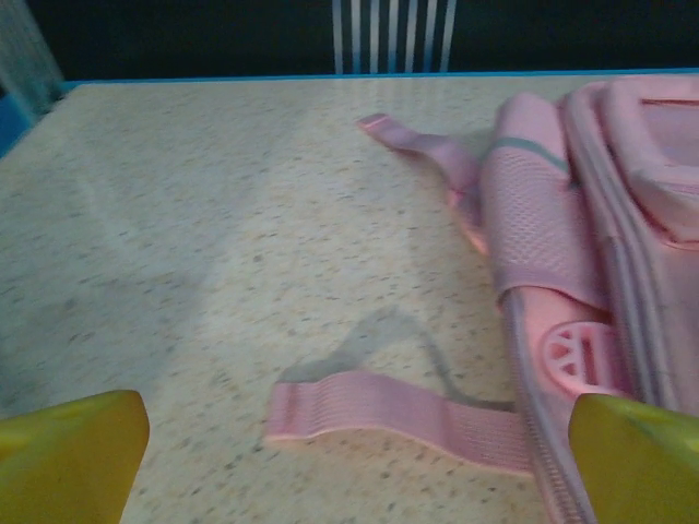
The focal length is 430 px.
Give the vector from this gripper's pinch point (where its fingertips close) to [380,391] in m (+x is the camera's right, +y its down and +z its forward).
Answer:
(0.012, 0.022, 0.092)

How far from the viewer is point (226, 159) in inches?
12.77

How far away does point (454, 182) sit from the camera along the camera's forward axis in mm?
275

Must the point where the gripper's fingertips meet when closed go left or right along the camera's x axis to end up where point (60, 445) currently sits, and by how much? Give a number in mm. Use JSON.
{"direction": "left", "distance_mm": 49}

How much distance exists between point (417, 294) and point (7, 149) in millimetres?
360

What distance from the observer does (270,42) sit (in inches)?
17.11

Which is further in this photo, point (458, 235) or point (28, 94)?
point (28, 94)

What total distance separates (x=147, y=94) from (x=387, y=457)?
0.401 meters

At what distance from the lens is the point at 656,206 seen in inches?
7.28

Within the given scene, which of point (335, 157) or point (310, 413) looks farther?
point (335, 157)

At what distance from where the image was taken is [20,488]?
2.42 inches

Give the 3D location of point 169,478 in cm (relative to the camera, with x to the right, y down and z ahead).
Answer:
(-7.1, 8.6, 16.7)

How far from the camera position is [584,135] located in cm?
23.6

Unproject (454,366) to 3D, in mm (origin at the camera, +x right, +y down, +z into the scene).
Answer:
(49, 49, 198)

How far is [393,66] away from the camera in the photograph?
0.451 meters

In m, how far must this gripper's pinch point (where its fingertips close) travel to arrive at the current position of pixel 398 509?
0.089

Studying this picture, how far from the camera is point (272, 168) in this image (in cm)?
31.4

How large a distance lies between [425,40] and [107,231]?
1.154 feet

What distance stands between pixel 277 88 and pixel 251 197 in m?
0.172

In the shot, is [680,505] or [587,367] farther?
[587,367]

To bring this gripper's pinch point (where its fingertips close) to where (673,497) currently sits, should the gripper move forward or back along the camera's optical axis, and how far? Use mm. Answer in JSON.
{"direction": "back", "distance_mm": 29}

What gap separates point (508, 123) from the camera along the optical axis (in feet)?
0.805

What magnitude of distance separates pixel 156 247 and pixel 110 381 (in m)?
0.090

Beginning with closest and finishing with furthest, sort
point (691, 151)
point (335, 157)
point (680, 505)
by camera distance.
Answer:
point (680, 505)
point (691, 151)
point (335, 157)

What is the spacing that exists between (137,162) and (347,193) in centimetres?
17.0

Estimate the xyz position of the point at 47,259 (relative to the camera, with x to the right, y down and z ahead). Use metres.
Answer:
(-0.182, -0.001, 0.254)

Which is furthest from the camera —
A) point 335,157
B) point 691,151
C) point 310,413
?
point 335,157
